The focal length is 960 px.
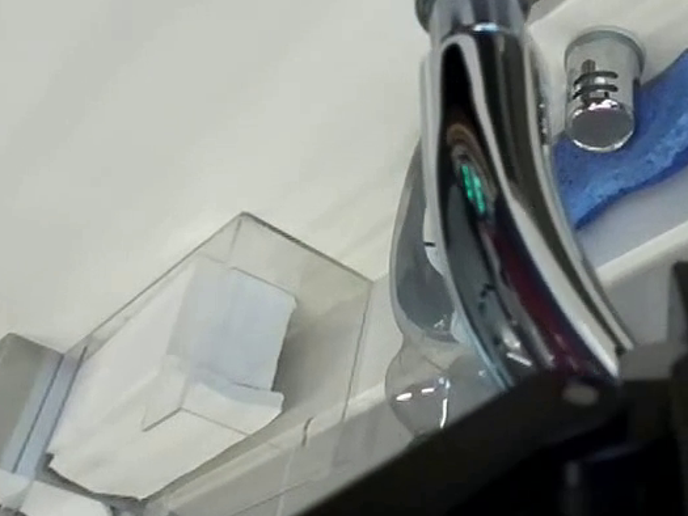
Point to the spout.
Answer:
[494, 180]

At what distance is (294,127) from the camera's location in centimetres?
63.6

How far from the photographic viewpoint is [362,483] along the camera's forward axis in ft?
0.350

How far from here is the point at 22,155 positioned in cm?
70.9

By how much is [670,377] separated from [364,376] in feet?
1.894

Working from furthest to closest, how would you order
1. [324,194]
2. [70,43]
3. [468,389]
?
1. [324,194]
2. [70,43]
3. [468,389]

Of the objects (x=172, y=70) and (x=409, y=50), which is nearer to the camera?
(x=409, y=50)

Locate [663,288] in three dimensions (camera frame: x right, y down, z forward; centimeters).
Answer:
(16.6, 1.7, 48.4)

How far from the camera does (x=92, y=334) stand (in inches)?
35.53

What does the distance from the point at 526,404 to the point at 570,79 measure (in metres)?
0.435

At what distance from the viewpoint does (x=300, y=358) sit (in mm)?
764

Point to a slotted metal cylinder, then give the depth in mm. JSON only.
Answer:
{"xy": [603, 91], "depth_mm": 499}

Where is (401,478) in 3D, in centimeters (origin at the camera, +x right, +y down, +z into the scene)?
(0.6, 2.4, 10.5)

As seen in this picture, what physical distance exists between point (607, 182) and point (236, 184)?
280mm

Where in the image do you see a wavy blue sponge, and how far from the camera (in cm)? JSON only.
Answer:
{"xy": [655, 129], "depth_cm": 49.5}

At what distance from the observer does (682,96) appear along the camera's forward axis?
1.627 feet

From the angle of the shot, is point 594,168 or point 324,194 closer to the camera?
point 594,168

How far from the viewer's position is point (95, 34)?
60.3cm

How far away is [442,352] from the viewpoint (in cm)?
48.5

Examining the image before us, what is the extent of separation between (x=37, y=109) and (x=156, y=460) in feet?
0.960
